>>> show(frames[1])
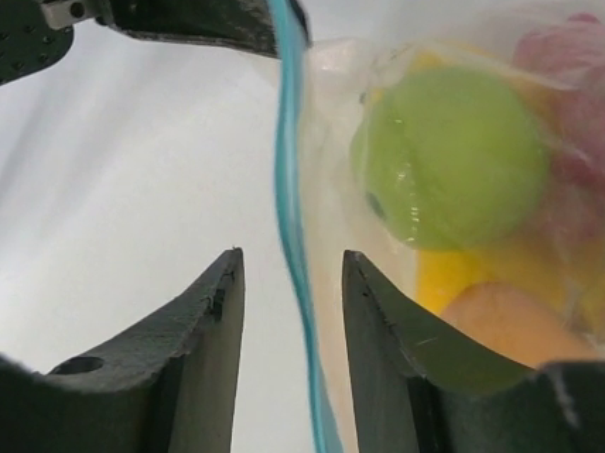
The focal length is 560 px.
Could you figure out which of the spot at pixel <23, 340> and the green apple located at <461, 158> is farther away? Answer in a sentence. Between the spot at pixel <23, 340> and the green apple located at <461, 158>, the more distant from the lens is the spot at pixel <23, 340>.
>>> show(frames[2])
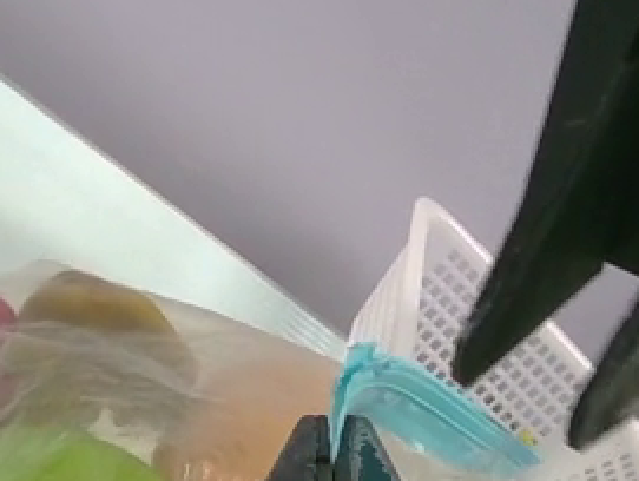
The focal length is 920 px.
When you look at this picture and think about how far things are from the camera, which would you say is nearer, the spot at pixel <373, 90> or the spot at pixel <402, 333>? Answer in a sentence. Between the spot at pixel <373, 90> and the spot at pixel <402, 333>, the one closer to the camera is the spot at pixel <402, 333>.
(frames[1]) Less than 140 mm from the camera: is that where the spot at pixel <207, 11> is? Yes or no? No
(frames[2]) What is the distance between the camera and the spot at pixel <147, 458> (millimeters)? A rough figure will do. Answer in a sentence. The z-distance from the camera to the spot at pixel <147, 458> is 240 mm.
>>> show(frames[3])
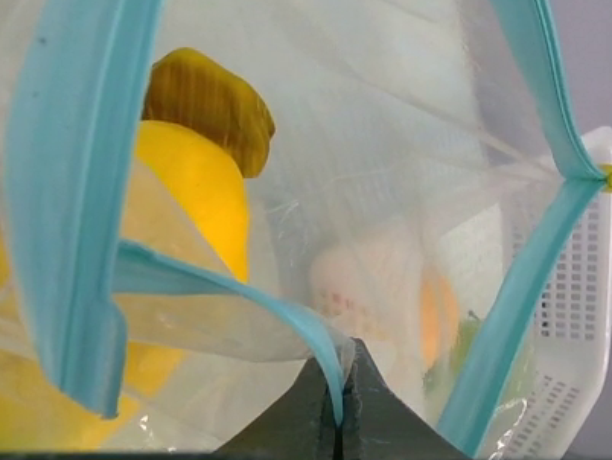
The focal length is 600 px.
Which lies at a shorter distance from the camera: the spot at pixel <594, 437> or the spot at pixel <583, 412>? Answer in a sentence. Looking at the spot at pixel <594, 437> and the spot at pixel <583, 412>, the camera sits closer to the spot at pixel <583, 412>.
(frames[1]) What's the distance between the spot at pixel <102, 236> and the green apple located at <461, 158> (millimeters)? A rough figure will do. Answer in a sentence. The distance of the spot at pixel <102, 236> from the green apple located at <461, 158> is about 350 mm.
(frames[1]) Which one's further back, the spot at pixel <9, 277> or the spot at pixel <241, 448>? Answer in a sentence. In terms of distance to the camera, between the spot at pixel <9, 277> and the spot at pixel <241, 448> the larger belongs to the spot at pixel <9, 277>.
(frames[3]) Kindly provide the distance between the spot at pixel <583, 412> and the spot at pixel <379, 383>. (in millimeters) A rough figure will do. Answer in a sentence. A string stretched from the spot at pixel <583, 412> to the spot at pixel <379, 383> would measure 502 mm.
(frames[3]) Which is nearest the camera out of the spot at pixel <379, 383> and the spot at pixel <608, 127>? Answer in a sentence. Of the spot at pixel <379, 383> and the spot at pixel <608, 127>, the lower depth value goes to the spot at pixel <379, 383>.
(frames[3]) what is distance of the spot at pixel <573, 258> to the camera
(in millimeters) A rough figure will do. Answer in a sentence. The image puts the spot at pixel <573, 258> at a depth of 551 mm.
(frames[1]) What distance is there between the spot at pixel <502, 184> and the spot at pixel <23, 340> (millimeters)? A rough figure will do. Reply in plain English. Straight-line distance, the spot at pixel <502, 184> to the spot at pixel <23, 340>: 466 mm.
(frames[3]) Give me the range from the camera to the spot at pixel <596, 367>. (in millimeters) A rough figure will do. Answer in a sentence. The spot at pixel <596, 367> has a depth from the camera of 556 mm.
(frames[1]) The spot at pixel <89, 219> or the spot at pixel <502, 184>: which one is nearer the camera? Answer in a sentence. Of the two, the spot at pixel <89, 219> and the spot at pixel <502, 184>, the one nearest the camera is the spot at pixel <502, 184>.
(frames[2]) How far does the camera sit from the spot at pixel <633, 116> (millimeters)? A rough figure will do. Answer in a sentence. The distance from the camera to the spot at pixel <633, 116> is 238 mm.
